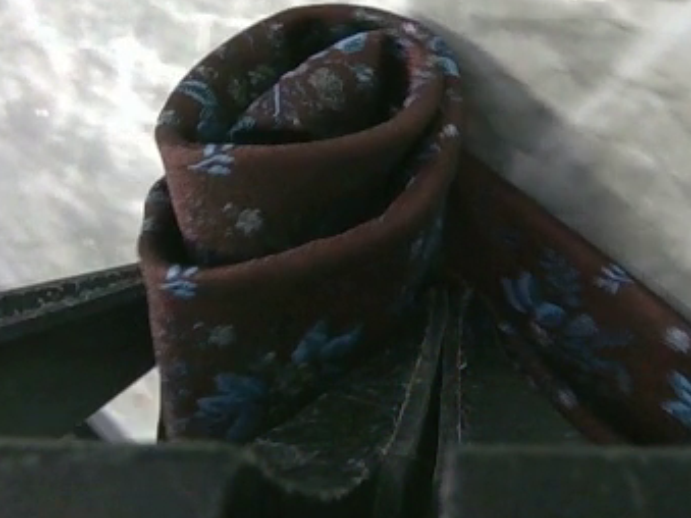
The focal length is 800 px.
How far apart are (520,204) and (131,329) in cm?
6.6

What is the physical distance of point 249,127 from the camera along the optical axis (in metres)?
0.114

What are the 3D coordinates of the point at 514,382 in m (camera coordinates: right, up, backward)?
(0.021, -0.015, -0.098)

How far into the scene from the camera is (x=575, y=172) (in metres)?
0.126

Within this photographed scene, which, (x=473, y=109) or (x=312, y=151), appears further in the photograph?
(x=473, y=109)

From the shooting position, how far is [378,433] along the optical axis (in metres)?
0.084

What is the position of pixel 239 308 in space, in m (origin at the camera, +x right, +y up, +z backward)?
(-0.013, -0.006, -0.102)

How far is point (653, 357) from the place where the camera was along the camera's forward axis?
0.123m

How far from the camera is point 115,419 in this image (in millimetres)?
329

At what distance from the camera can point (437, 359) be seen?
0.353 feet

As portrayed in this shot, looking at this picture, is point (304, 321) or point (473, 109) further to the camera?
point (473, 109)

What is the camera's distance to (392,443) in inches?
3.19

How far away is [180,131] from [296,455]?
51 millimetres

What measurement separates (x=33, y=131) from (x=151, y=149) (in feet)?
0.252

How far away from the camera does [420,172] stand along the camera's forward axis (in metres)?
0.111

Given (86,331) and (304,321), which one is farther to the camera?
(86,331)

